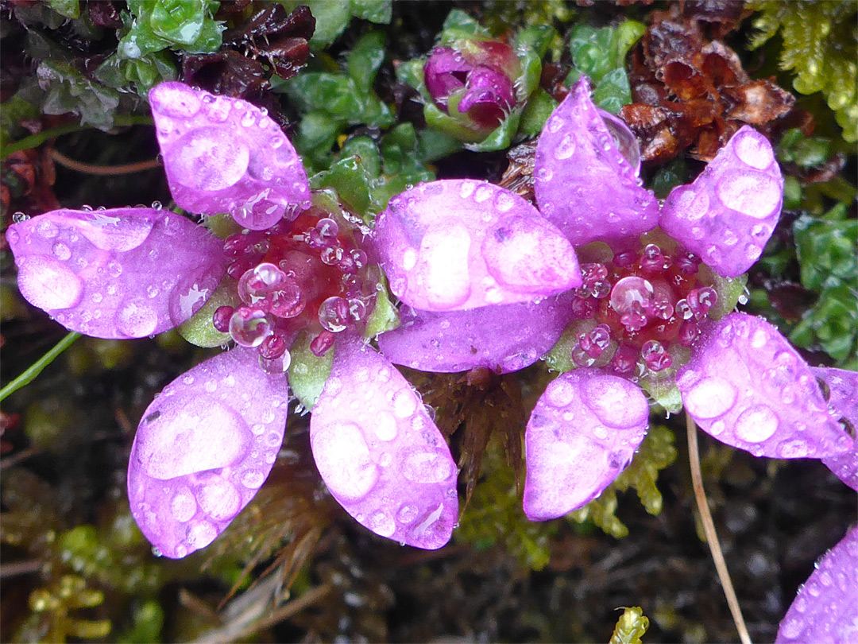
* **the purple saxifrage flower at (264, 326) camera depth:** 0.041 m.
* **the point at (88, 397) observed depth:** 0.055 m.
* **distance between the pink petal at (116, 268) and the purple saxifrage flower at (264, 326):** 0.006 m.
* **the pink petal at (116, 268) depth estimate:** 0.040 m.
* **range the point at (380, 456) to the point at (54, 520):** 0.023 m.
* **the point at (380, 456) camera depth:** 0.039 m.
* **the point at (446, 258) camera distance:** 0.037 m.
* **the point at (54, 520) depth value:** 0.055 m.
